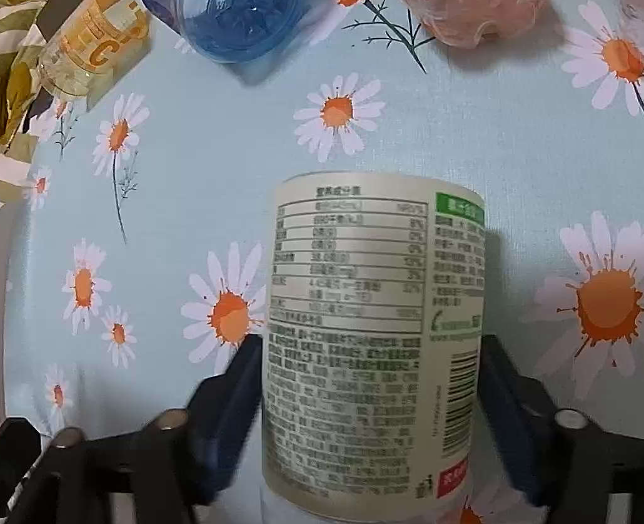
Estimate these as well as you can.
For the counter at pixel (492, 132) versus the cup at pixel (376, 345), the deeper object is the counter.
The spot at (449, 242) has a depth from the camera of 8.3 cm.
The segment joining the cup at pixel (376, 345) and the spot at (423, 139) has a length of 9.3 cm.
Relative to the camera, the spot at (268, 419) sits at a depth of 9.2 cm.
With the spot at (622, 517) set to zero depth, the spot at (47, 251) sits at 16.4 cm.
The Euclidean distance from the counter at pixel (492, 132) to the spot at (47, 251) measures 31.7 cm.
Of the spot at (636, 467) and the spot at (423, 139), the lower depth value goes to the spot at (636, 467).
The spot at (323, 404) is at a depth of 8.1 cm.
